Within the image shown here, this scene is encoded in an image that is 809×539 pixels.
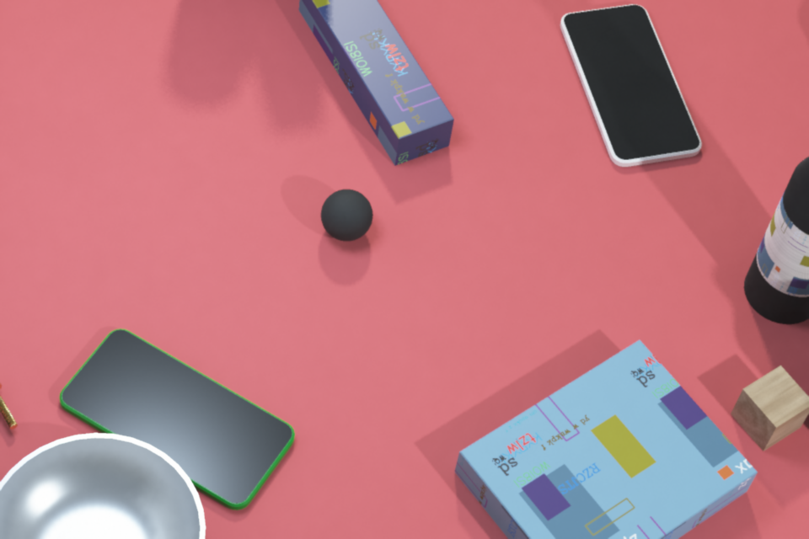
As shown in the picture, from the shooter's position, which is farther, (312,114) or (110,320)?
(312,114)

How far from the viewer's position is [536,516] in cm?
127.3

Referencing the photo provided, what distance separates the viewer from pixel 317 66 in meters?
1.512

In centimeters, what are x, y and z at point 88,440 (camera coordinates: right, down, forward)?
(-21.6, 11.7, 126.8)

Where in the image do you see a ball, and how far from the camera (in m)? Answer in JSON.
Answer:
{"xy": [346, 215], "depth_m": 1.390}

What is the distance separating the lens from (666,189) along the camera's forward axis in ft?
4.845

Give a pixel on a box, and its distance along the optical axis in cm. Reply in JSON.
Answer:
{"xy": [607, 459], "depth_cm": 130.2}

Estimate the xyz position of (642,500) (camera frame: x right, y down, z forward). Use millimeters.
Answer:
(165, 161, 1287)

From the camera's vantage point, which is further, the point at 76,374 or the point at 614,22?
the point at 614,22

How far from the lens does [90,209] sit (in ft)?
4.644

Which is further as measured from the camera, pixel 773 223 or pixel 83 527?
pixel 773 223

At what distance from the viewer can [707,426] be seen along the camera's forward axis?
4.344 ft

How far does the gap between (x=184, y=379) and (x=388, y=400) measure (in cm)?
14.8

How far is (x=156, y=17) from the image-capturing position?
1.525m

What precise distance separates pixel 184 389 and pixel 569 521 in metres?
0.290

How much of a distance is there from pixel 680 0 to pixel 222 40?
39.5cm

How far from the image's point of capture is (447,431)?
133.9 centimetres

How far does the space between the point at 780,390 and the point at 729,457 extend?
0.068 m

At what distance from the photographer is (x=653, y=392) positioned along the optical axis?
4.381 ft
